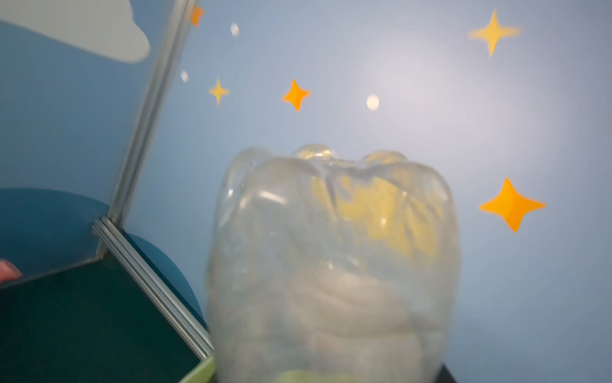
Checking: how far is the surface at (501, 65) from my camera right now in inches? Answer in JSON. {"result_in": 13.7}
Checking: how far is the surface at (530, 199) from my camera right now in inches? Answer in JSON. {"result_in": 13.8}
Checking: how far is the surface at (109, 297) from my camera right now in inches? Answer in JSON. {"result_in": 27.2}
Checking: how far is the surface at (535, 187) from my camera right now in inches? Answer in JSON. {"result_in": 13.6}
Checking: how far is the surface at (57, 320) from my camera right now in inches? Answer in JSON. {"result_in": 23.8}
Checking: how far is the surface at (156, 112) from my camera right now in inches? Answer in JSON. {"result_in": 26.2}
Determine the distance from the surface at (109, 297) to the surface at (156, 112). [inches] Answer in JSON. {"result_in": 17.6}
